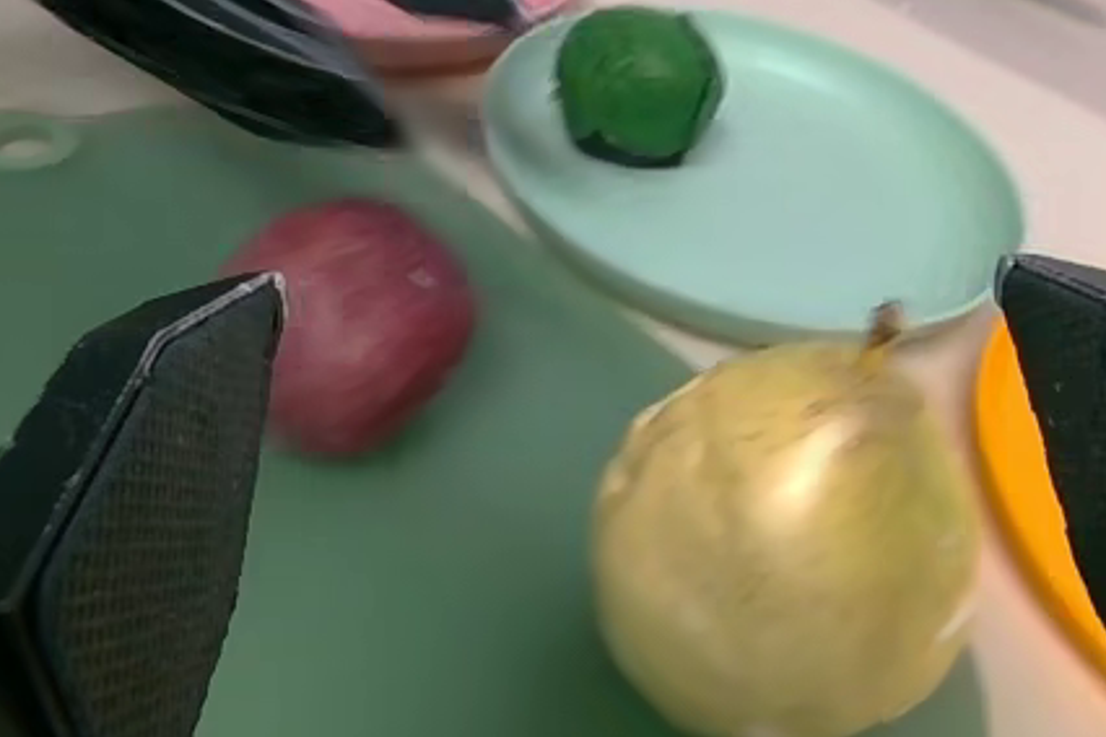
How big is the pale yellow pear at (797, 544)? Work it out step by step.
Real size ≈ 7.3 cm
Endpoints: (601, 623), (968, 476)
Size in pixels = √((968 - 601)² + (623 - 476)²) = 395 px
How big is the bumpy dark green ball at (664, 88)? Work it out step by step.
Real size ≈ 5.9 cm
Endpoints: (559, 88), (723, 88)
Size in pixels = 723 - 559 = 164 px
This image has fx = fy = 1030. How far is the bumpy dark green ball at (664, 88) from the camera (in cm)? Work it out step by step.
Distance from the camera = focal length × real size / size in pixels = 1030 × 5.9 / 164 = 37.1 cm
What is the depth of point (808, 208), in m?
0.364
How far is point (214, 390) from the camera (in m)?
0.081
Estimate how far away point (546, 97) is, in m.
0.388
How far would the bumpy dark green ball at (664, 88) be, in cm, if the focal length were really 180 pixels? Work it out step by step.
Distance from the camera = focal length × real size / size in pixels = 180 × 5.9 / 164 = 6.5 cm
